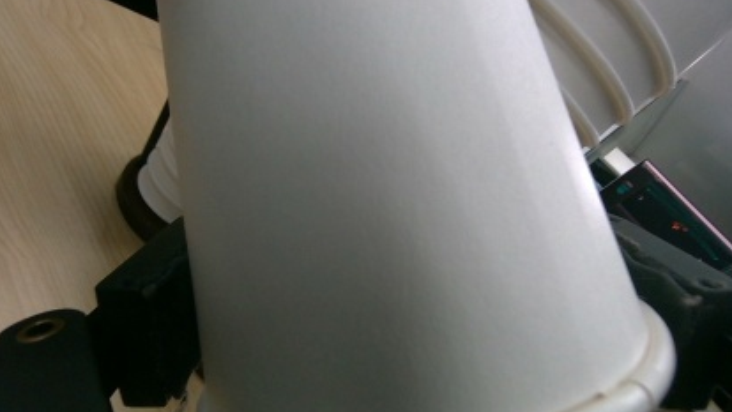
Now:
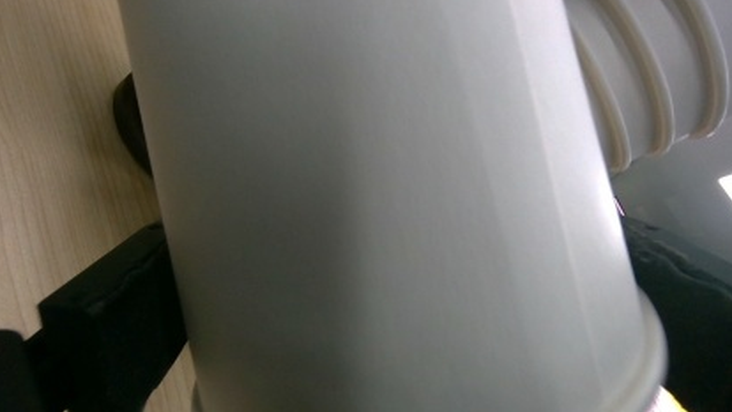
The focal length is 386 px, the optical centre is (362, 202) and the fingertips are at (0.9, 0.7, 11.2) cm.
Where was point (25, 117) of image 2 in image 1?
[39, 228]
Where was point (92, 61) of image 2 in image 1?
[92, 161]
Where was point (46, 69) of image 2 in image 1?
[52, 180]
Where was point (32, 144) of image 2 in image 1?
[48, 250]
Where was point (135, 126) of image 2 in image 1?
[139, 211]
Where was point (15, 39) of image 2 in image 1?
[21, 161]
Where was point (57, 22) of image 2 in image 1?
[56, 135]
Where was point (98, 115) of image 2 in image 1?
[104, 210]
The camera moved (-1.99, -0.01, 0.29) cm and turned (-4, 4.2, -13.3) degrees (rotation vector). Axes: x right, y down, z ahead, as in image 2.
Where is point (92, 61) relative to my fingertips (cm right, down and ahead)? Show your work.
Same point in image 1: (92, 161)
Lens distortion: small
Corrected for the turn = (92, 161) rotated by (4, -4.2, 13.3) degrees = (64, 61)
Parallax in x = 64 − 92 = -28 px
Pixels from centre = 64 − 362 = -298 px
Depth = (focal length × move right − pixels from centre × move ahead) / parallax = (386 × (-1.99) − (-298) × 0.29) / (-28) = (-768.14 − (-86.42)) / (-28) = -681.72 / (-28) = 24.3 cm
Right of the camera ≈ -17.2 cm
Down from the camera ≈ -9.1 cm
Offset = (right, down, depth) − fingertips = (-17.2, -9.1, 24.3) − (0.9, 0.7, 11.2) = (-18.1, -9.8, 13.1) cm
Between the fingers? no
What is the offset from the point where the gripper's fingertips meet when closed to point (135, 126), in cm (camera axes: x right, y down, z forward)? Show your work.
Same point in image 1: (139, 211)
Lens distortion: small
Corrected for the turn = (139, 211) rotated by (4, -4.2, 13.3) degrees = (106, 126)
Parallax in x = 106 − 135 = -29 px
Pixels from centre = 106 − 362 = -256 px
Depth = (focal length × move right − pixels from centre × move ahead) / parallax = (386 × (-1.99) − (-256) × 0.29) / (-29) = (-768.14 − (-74.24)) / (-29) = -693.9 / (-29) = 23.9 cm
Right of the camera ≈ -14.2 cm
Down from the camera ≈ -4.8 cm
Offset = (right, down, depth) − fingertips = (-14.2, -4.8, 23.9) − (0.9, 0.7, 11.2) = (-15.1, -5.5, 12.7) cm
Between the fingers? no
